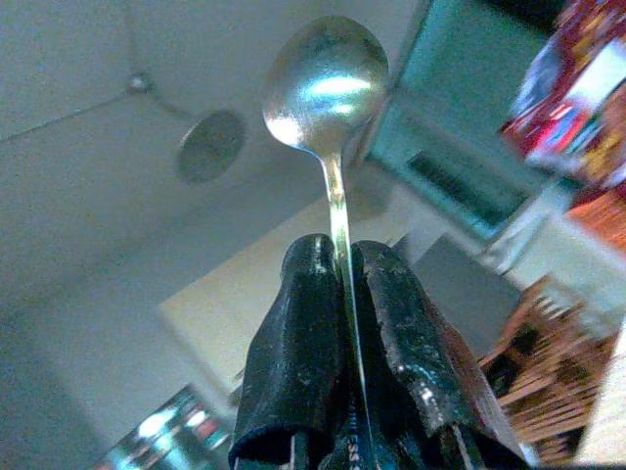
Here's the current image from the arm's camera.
The camera sees pixel (436, 356) at a depth of 0.06 m.
Between pixel (320, 41) and pixel (392, 365), the greater distance from the camera belongs to pixel (320, 41).
Checking pixel (383, 84) against pixel (386, 405), the farther from the camera turns out to be pixel (383, 84).
The Euclidean distance from pixel (325, 295) to pixel (392, 365) measures 0.02 m.
Comparing pixel (290, 140) and pixel (325, 295), the more distant object is pixel (290, 140).
